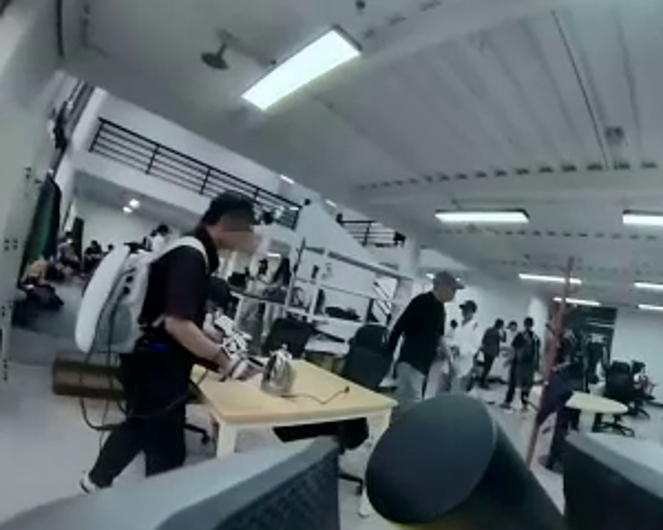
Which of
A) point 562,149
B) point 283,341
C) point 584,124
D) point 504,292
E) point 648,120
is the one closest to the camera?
point 648,120

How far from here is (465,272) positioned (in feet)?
16.81

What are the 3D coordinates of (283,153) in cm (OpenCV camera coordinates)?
(-62.9, -138.0, 424.2)

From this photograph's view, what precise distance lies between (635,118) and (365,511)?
3.16 metres

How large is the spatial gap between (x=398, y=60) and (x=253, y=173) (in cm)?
479.1

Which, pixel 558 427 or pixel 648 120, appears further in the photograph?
pixel 558 427

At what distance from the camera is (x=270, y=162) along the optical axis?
4.24 meters

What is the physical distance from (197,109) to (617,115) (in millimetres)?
3977

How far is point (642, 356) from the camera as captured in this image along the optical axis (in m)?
3.81

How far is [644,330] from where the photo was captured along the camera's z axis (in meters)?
3.87

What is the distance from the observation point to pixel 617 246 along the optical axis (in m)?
3.48

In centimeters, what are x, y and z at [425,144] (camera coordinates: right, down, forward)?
(84.4, -116.9, 301.3)

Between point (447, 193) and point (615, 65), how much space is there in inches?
92.14

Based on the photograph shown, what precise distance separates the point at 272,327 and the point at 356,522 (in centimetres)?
203.7

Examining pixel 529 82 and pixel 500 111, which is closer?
pixel 529 82

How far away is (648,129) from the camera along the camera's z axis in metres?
1.52

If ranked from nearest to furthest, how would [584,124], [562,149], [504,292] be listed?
[584,124] → [562,149] → [504,292]

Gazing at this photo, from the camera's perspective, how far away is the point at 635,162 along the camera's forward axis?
1.90 metres

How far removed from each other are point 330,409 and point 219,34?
2644mm

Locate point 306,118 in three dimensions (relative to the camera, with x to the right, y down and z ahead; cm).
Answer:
(-29.9, -142.8, 324.7)

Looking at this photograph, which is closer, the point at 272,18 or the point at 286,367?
the point at 286,367

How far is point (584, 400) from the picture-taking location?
7.985 feet

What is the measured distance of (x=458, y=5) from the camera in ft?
4.47
